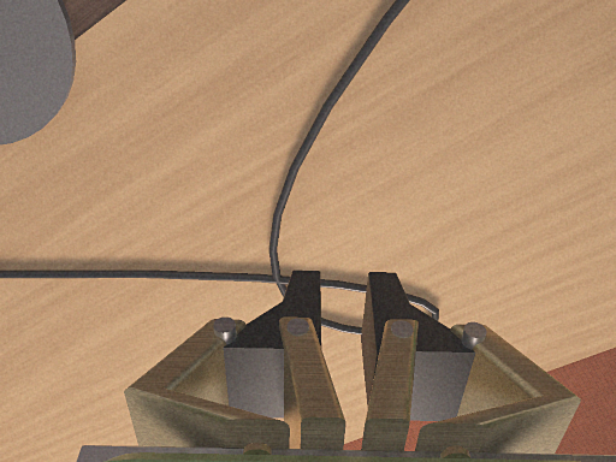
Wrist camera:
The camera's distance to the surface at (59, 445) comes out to 0.388 meters.
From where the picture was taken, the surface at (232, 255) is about 0.289 meters away.
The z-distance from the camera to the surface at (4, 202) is 0.274 meters.
